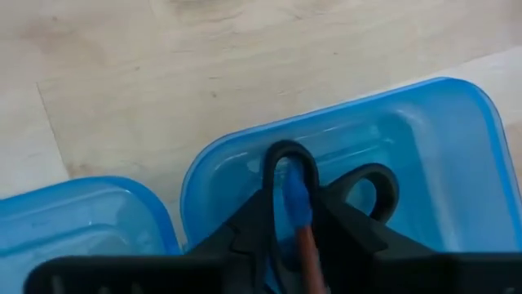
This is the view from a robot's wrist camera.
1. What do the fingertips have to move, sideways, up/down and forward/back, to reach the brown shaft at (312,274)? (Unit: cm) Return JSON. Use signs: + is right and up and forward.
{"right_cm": 0.9, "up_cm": -2.4, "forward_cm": -1.8}
